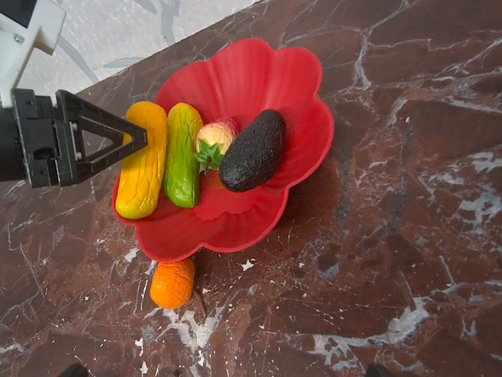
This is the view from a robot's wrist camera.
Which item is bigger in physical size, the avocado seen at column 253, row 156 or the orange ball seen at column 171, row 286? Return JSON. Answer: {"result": "avocado"}
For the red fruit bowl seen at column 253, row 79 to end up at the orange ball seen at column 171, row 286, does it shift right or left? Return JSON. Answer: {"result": "left"}
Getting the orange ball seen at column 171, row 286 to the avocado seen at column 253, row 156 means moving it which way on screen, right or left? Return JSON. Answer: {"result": "right"}
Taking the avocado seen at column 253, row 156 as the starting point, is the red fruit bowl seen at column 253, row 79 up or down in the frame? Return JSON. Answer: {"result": "up"}
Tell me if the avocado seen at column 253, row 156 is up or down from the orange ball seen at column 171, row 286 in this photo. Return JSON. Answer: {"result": "up"}
